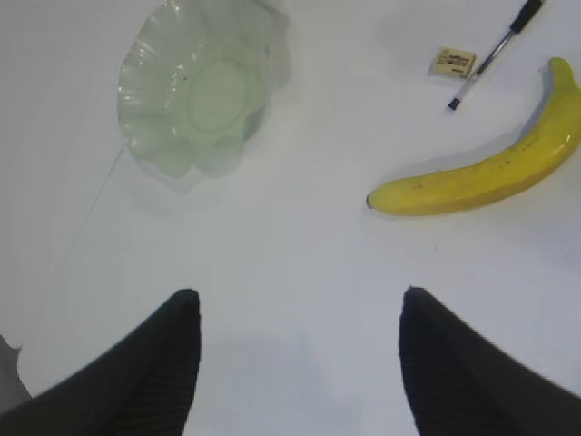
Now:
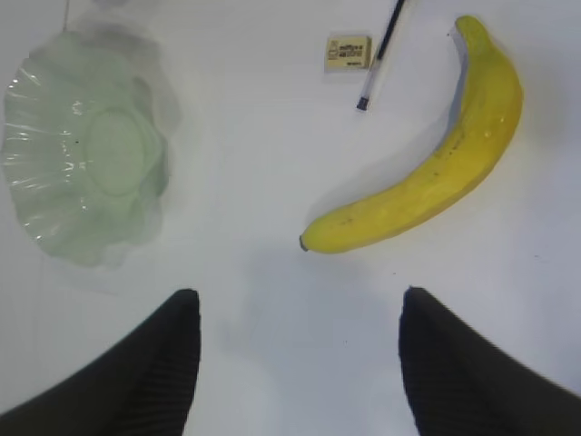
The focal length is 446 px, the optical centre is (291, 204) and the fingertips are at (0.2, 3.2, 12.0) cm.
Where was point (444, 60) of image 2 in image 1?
[531, 88]
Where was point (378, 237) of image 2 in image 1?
[440, 206]
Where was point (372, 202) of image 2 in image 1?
[443, 175]
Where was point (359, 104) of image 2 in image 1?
[451, 104]
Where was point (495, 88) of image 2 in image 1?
[571, 110]
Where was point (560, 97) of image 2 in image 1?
out of view
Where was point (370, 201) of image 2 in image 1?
[442, 174]
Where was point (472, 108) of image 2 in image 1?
[549, 120]
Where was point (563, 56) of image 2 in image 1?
out of view
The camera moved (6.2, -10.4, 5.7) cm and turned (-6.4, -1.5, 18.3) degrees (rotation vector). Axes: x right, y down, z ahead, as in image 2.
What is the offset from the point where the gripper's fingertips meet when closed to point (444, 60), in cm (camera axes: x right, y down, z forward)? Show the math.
In image 1: (531, 88)
Lens distortion: small
Corrected for the turn = (531, 88) rotated by (6.4, 1.5, -18.3) degrees = (498, -45)
Parallax in y = -45 - 60 = -105 px
Pixels from centre = -45 - 204 = -249 px
Depth = (focal length · move down - pixels from centre · move ahead) / parallax = (446 · (-10.4) - (-249) · 5.7) / (-105) = (-4638.4 - (-1419.3)) / (-105) = -3219.1 / (-105) = 30.7 cm
Right of the camera ≈ 10.4 cm
Down from the camera ≈ -9.8 cm
Offset = (right, down, depth) - fingertips = (10.4, -9.8, 30.7) - (0.2, 3.2, 12.0) = (10.2, -13.0, 18.7) cm
If I closed now, would that point be between the fingertips? no
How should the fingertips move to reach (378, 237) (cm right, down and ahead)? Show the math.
In image 1: (440, 206)
Lens distortion: small
Corrected for the turn = (440, 206) rotated by (6.4, 1.5, -18.3) degrees = (440, 107)
Parallax in y = 107 - 237 = -130 px
Pixels from centre = 107 - 204 = -97 px
Depth = (focal length · move down - pixels from centre · move ahead) / parallax = (446 · (-10.4) - (-97) · 5.7) / (-130) = (-4638.4 - (-552.9)) / (-130) = -4085.5 / (-130) = 31.4 cm
Right of the camera = (x - centre x) · depth / focal length = (378 - 291) · 31.4 / 446 = 6.1 cm
Down from the camera = (y - centre y) · depth / focal length = (237 - 204) · 31.4 / 446 = 2.3 cm
Offset = (right, down, depth) - fingertips = (6.1, 2.3, 31.4) - (0.2, 3.2, 12.0) = (5.9, -0.9, 19.4) cm
If I closed now, would that point be between the fingertips? no
